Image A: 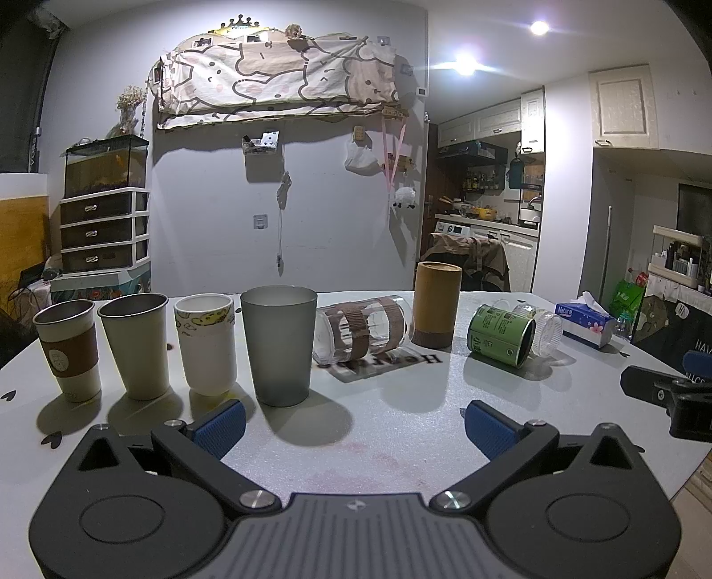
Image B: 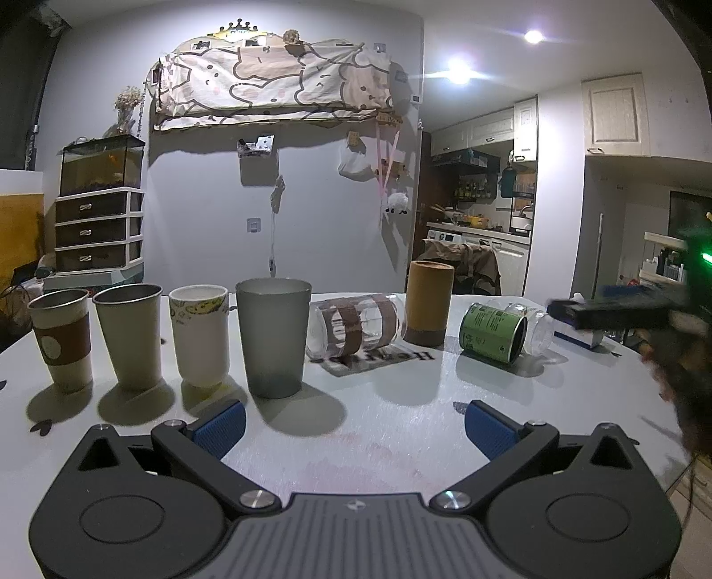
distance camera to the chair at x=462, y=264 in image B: 145 centimetres
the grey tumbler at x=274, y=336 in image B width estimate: 6 centimetres
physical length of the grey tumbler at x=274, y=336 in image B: 13 centimetres
